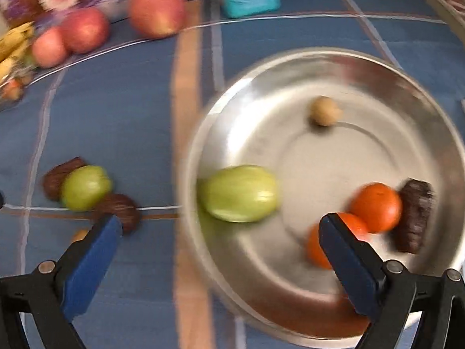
<question>Which object has the greater depth, the green fruit seen at <242, 193> or the silver plate?
A. the silver plate B. the green fruit</question>
<answer>A</answer>
<question>What's the end-to-end length of the green fruit seen at <242, 193>?
A. 50 mm B. 5 mm C. 24 mm D. 11 mm</question>
<answer>A</answer>
<question>How far away from the viewer does the round dark wrinkled date seen at <120, 206> sit?
A. 274 mm B. 165 mm</question>
<answer>B</answer>
<question>What's the length of the vector from the round dark wrinkled date seen at <120, 206> to the green fruit seen at <242, 193>?
A. 263 mm B. 90 mm C. 154 mm</question>
<answer>B</answer>
<question>How wide is the green fruit seen at <242, 193> where the fingers would close on it?
A. 35 mm B. 25 mm</question>
<answer>A</answer>
